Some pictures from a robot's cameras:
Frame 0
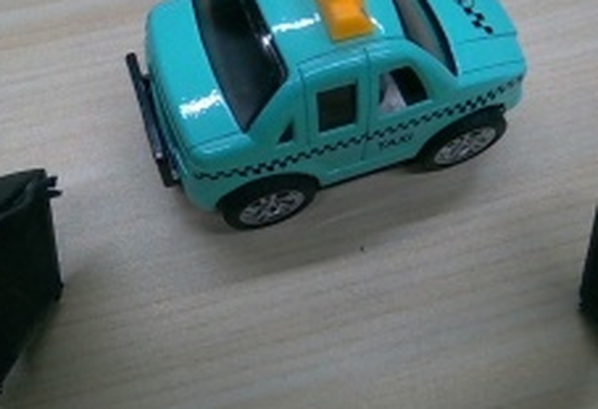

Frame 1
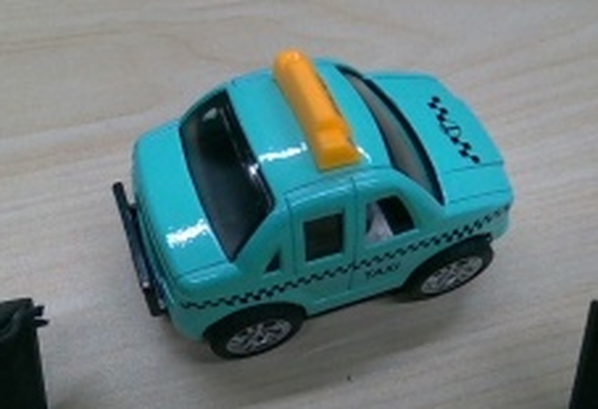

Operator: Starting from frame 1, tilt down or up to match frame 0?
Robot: down
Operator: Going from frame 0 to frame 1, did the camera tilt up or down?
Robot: up
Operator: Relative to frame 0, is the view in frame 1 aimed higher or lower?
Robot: higher
